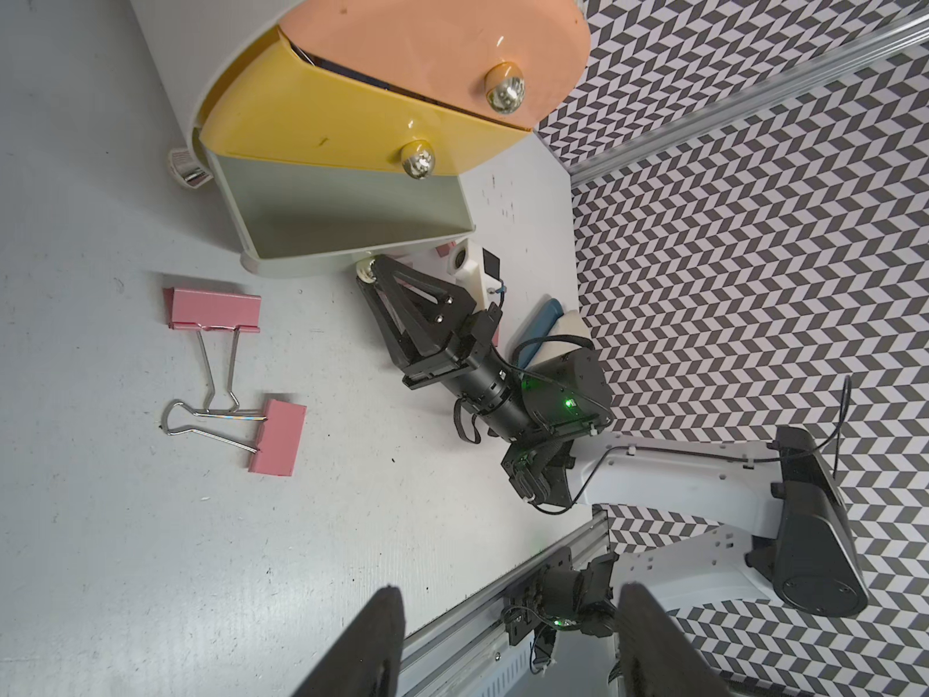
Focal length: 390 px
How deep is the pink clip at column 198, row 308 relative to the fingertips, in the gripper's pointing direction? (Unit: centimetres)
That'd be 18.9cm.
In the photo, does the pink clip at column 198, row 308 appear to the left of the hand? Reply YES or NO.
YES
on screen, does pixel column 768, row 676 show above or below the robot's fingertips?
Pixel column 768, row 676 appears below the robot's fingertips in the picture.
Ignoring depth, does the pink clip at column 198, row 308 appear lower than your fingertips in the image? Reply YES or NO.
NO.
